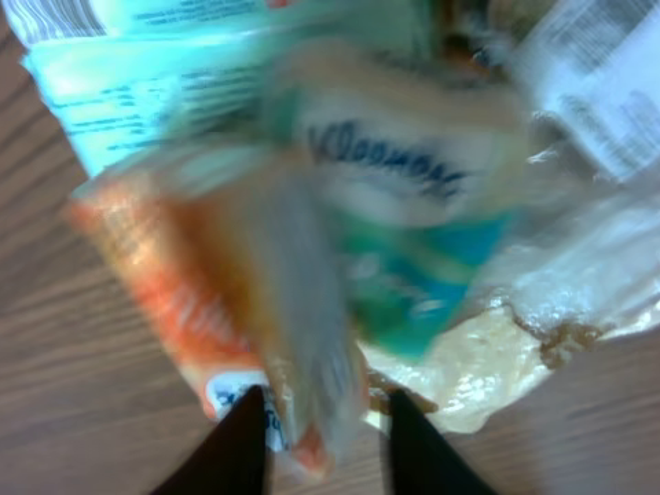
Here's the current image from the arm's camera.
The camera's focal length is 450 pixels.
<question>Along the viewing direction, how far away is the spot at pixel column 509, row 337? Measure in centimeters. Format: JSON</question>
<answer>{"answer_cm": 16.1}</answer>
<question>If you measured straight from the spot at pixel column 572, row 424 to the spot at pixel column 44, row 183 with a ruler, what would you get? Measure in centimeters. Format: JSON</question>
<answer>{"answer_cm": 26.0}</answer>
<question>Which is the closer of the two, the spot at pixel column 385, row 106 or the spot at pixel column 44, row 183? Format: JSON</question>
<answer>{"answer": "spot at pixel column 385, row 106"}</answer>
<question>Find the real distance, not the image one, between the spot at pixel column 333, row 44 and the spot at pixel column 563, row 245. Measure in centimeters. Format: JSON</question>
<answer>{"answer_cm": 9.2}</answer>
